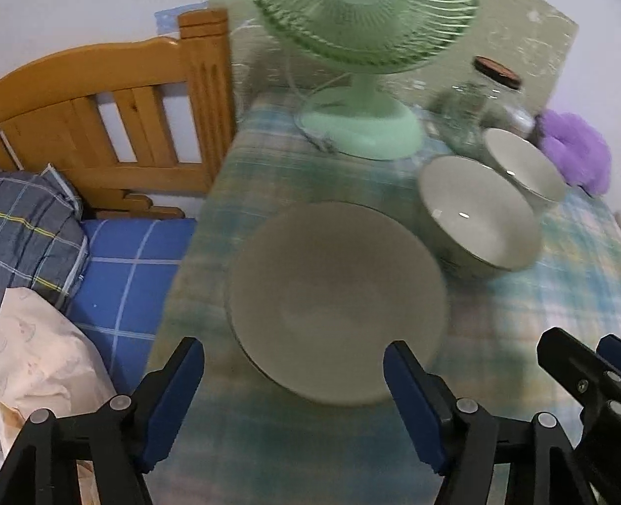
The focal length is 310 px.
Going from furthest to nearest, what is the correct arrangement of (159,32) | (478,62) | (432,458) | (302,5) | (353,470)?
(159,32) > (478,62) > (302,5) > (353,470) > (432,458)

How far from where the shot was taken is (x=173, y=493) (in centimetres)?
13.9

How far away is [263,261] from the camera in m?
0.179

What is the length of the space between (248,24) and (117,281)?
53.7 centimetres

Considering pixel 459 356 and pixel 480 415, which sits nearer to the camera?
pixel 480 415

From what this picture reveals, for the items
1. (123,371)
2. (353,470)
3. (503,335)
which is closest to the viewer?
(353,470)

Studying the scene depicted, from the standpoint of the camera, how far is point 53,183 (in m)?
0.544

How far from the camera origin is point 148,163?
570 mm

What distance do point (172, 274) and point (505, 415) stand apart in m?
0.576

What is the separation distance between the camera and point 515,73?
0.285 meters

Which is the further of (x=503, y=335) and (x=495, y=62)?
(x=495, y=62)

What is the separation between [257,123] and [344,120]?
0.112 meters

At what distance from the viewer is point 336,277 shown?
0.668ft

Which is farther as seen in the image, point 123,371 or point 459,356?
point 123,371

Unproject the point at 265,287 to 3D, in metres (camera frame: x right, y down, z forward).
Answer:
(-0.027, 0.020, 0.177)

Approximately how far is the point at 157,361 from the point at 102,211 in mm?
728

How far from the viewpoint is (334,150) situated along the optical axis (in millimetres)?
346

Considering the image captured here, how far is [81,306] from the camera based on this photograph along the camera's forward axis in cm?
49.6

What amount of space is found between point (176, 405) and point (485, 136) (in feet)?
1.219

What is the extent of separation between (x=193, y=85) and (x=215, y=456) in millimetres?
491

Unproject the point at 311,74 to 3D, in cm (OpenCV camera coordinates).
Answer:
(0.5, -28.5, 42.8)

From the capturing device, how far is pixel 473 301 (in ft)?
0.807

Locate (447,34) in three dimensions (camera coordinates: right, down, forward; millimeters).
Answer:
(121, -188, 192)
